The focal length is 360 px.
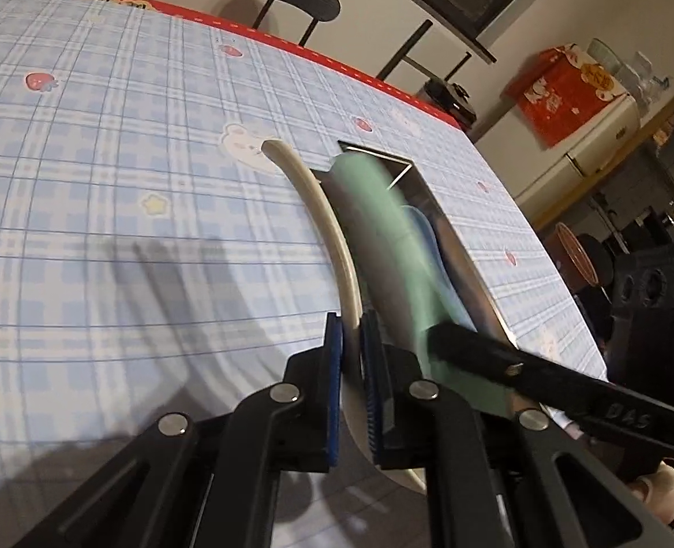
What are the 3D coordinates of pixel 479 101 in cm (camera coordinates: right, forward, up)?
(82.6, 176.3, 98.2)

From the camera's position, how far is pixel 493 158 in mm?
1801

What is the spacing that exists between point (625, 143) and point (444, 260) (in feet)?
6.876

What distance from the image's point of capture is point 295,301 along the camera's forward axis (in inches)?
8.29

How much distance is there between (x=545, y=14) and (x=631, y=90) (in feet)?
2.006

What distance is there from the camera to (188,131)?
0.229 metres

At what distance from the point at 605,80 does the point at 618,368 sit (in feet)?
6.216

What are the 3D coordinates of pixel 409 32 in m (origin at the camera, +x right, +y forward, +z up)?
(0.299, 1.216, 1.002)

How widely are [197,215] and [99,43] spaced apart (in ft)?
0.681

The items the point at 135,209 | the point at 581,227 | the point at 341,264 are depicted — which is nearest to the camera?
the point at 341,264

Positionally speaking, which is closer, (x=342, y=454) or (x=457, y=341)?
(x=457, y=341)

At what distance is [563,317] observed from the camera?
0.472 metres

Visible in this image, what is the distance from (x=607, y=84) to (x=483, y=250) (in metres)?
1.688

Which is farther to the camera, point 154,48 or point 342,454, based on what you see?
point 154,48

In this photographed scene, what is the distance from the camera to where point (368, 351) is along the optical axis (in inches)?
3.97

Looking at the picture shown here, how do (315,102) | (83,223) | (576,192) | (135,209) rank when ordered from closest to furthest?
(83,223), (135,209), (315,102), (576,192)

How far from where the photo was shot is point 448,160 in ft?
1.718

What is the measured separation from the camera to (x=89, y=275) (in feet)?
0.461

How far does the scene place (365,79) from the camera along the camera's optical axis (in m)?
0.522

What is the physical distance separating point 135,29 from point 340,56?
47.09 inches

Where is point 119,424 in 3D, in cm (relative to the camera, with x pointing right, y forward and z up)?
(-9.0, 11.8, -6.5)

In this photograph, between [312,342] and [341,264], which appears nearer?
[341,264]

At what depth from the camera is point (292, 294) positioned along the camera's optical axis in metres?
0.212
